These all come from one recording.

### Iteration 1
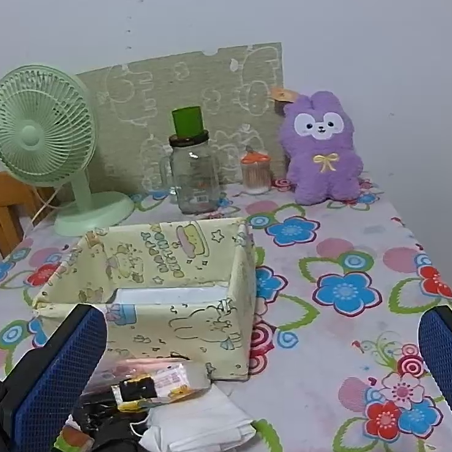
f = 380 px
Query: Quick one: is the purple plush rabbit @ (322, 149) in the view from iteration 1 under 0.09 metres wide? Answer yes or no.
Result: No.

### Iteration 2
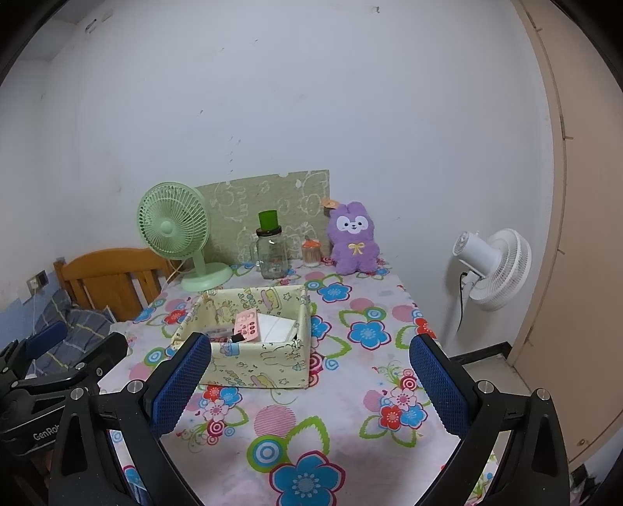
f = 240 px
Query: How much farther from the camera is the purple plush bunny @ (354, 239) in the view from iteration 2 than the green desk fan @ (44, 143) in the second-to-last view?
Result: 0.117 metres.
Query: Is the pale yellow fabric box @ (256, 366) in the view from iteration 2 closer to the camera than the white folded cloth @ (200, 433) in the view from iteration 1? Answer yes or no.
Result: No.
